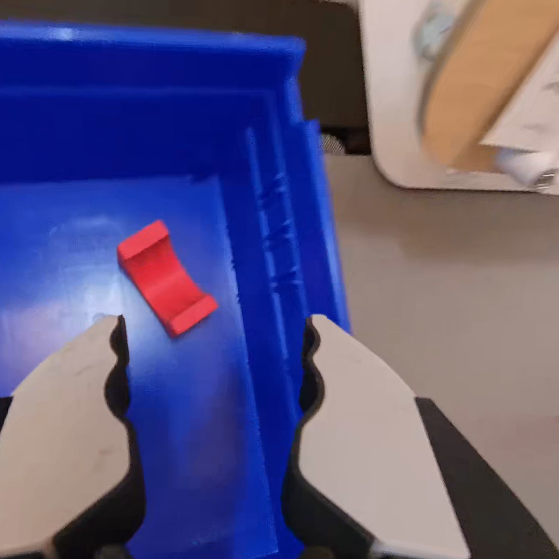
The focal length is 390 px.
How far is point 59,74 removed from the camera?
0.17 meters

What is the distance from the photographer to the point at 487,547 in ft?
0.20

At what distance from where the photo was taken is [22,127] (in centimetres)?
18.5

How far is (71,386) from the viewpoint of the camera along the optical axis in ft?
0.27

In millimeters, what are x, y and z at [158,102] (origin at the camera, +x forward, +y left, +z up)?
(198, 60, 82)

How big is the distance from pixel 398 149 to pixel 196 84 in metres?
0.19

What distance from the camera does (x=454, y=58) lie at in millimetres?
189

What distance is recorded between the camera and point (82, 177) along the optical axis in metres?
0.24

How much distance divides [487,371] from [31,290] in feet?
1.14

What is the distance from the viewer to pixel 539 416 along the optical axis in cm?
35.3

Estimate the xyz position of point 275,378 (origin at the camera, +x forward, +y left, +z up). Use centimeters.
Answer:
(22.8, 0.3, -6.1)

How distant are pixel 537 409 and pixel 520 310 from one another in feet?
0.28

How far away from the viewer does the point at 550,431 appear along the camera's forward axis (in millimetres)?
354

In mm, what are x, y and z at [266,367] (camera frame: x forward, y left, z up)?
(237, 9, -56)

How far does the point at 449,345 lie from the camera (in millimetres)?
330
